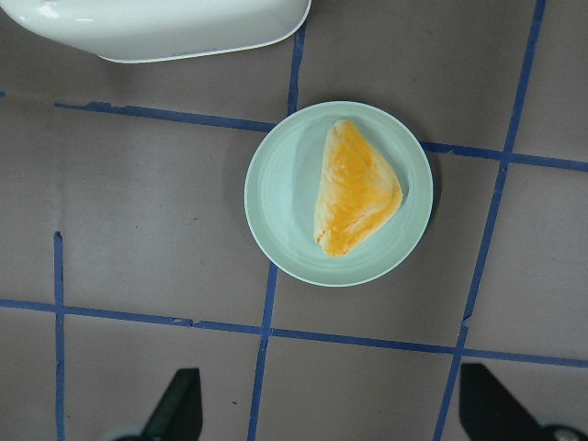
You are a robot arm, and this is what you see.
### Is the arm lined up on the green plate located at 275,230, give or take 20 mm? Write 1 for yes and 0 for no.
0

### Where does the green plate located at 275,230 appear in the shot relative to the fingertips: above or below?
Above.

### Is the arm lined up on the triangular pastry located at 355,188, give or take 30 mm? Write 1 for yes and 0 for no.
0

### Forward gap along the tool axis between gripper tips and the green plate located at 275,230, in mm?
314 mm.

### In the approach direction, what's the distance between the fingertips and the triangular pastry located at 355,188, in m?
0.270 m.

